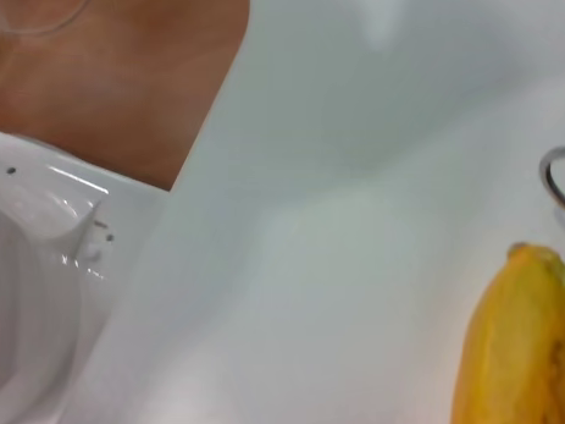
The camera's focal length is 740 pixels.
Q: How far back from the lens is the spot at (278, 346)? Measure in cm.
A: 26.0 centimeters
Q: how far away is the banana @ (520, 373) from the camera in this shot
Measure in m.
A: 0.223 meters
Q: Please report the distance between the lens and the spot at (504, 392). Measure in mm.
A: 223 millimeters
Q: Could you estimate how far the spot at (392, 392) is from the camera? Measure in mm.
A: 253 millimeters
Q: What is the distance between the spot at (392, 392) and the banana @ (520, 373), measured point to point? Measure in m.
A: 0.048 meters
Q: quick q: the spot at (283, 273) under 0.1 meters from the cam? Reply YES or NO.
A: NO
